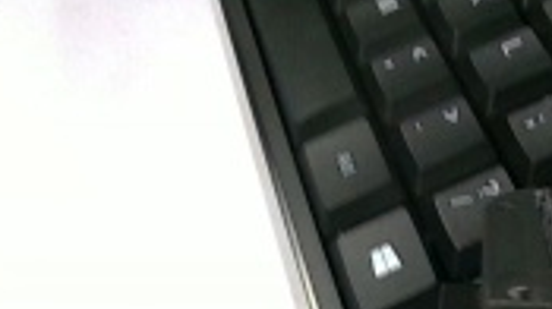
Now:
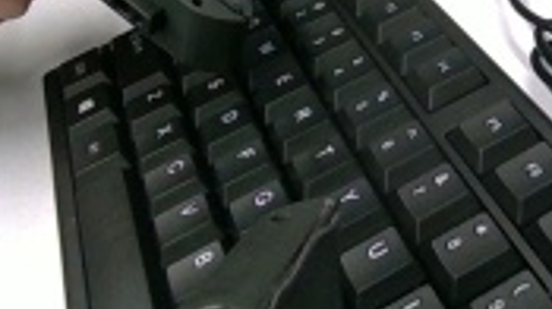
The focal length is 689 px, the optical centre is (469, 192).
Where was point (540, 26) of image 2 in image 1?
out of view
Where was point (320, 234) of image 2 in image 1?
on the gripper
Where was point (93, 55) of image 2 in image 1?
out of view
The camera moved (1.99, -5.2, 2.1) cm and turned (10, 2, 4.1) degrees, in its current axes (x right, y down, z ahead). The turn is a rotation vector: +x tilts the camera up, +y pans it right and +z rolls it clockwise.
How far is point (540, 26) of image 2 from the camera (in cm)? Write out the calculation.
Match in image 1: out of view, so can't triangulate
Depth ~ 21.3 cm
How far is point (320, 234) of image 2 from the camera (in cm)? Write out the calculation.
Match in image 1: it moves with the camera, so can't triangulate
Depth ~ 8.3 cm
